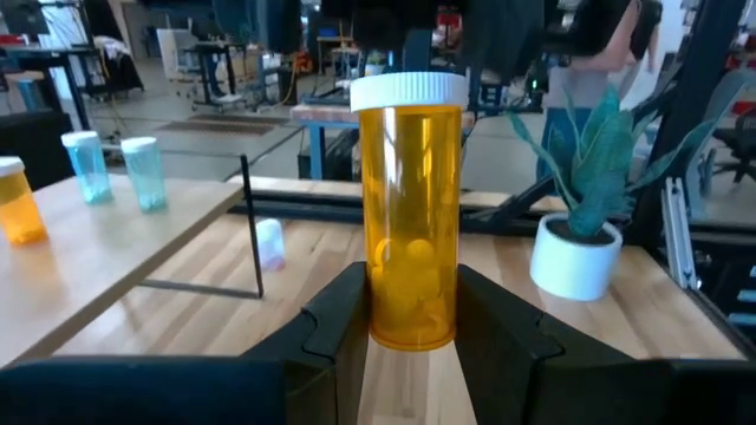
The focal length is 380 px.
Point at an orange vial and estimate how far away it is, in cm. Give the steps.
Pixel: (410, 104)
Endpoints: (409, 73), (409, 350)
Apparent span = 350 - 73 = 277 px
True span ≈ 6.5 cm
Depth = focal length * true span / apparent span = 380 * 6.5 / 277 = 8.9 cm
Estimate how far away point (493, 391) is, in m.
0.075
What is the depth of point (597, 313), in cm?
45.2
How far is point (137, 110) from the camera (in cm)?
471.8
